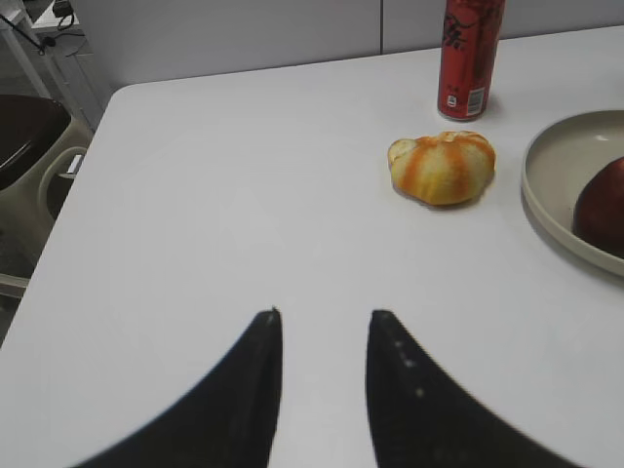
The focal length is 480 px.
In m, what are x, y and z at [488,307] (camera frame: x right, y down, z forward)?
(0.134, 0.068, 0.366)

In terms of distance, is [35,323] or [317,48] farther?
[317,48]

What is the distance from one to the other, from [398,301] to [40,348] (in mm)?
293

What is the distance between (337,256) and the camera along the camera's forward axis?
1.367 ft

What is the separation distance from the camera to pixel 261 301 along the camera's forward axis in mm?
397

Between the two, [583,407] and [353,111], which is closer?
[583,407]

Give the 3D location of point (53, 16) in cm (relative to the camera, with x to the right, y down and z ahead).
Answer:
(-45.8, -35.8, 85.6)

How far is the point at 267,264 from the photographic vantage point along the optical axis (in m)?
0.42

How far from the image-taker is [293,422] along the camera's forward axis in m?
0.33

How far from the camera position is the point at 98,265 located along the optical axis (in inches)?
17.62

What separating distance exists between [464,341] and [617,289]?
125mm

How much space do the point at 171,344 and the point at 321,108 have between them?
327mm

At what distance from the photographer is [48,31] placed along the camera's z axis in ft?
2.78

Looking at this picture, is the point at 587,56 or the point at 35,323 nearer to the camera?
the point at 35,323

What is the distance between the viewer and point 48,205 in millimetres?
896

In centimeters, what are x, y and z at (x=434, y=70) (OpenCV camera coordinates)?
(15.4, -18.5, 60.6)

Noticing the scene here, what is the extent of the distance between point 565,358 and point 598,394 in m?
0.03

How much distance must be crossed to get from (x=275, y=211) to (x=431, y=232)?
0.15 m

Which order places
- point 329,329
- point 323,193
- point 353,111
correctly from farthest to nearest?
point 353,111, point 323,193, point 329,329

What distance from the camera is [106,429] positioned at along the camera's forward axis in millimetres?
343

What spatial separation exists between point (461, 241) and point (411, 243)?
4.2 cm

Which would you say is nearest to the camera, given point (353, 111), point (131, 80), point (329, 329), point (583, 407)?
point (583, 407)

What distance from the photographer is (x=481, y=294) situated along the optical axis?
37.4 cm
